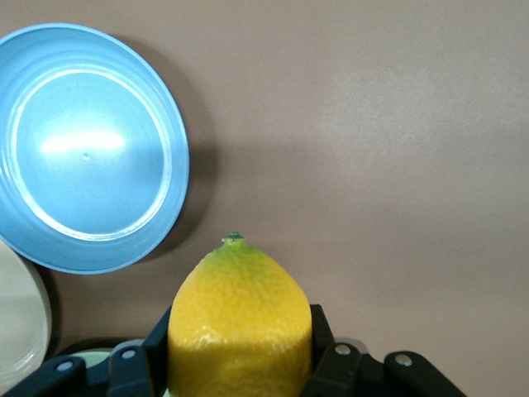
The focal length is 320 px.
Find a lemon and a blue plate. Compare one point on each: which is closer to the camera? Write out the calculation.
Lemon: at (240, 331), depth ≈ 10.4 cm
Blue plate: at (94, 150), depth ≈ 27.4 cm
Compare the depths: 10.4 < 27.4
Closer: lemon
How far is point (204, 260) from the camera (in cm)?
13.5
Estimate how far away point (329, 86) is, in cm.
25.1
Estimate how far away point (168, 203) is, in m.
0.264
